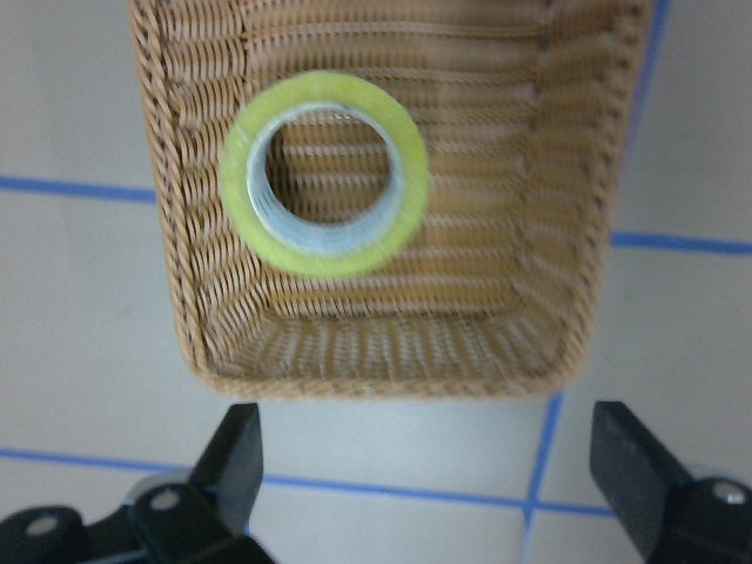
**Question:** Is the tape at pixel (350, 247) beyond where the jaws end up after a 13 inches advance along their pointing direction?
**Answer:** No.

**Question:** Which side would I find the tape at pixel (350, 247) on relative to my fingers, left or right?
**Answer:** left

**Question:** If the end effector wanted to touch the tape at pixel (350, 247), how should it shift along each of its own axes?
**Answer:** Left by 1.4 inches; up by 1.0 inches; forward by 6.2 inches.

